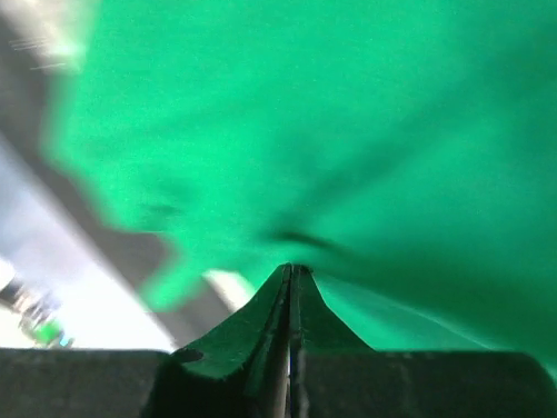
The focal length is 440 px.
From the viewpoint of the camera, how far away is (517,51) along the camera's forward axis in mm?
91

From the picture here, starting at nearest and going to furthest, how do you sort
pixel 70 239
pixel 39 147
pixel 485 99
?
1. pixel 485 99
2. pixel 39 147
3. pixel 70 239

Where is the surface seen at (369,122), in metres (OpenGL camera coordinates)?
(0.025, 0.024, -0.120)

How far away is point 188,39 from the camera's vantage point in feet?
0.436

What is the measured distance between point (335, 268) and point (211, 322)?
136mm

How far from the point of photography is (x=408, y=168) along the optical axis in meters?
0.122

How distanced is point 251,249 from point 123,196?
2.82 inches

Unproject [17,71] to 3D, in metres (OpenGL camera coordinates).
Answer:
(-0.116, 0.061, -0.203)

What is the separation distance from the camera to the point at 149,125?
166 millimetres

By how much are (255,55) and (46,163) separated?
0.175 m

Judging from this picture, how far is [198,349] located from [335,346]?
0.083ft

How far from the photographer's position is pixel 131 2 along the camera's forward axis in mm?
134

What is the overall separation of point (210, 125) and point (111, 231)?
0.140 metres

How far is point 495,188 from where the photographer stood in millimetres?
113

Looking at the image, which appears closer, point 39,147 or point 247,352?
point 247,352

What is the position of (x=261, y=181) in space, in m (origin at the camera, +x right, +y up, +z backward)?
(-0.006, 0.010, -0.158)

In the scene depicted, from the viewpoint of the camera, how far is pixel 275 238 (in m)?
0.172

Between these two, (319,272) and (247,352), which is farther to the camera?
(319,272)

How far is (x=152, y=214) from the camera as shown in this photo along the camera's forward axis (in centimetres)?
21.0

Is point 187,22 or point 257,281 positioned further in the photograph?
point 257,281

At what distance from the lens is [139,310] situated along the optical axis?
33.5 cm

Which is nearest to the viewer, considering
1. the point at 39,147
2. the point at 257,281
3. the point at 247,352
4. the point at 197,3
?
the point at 247,352
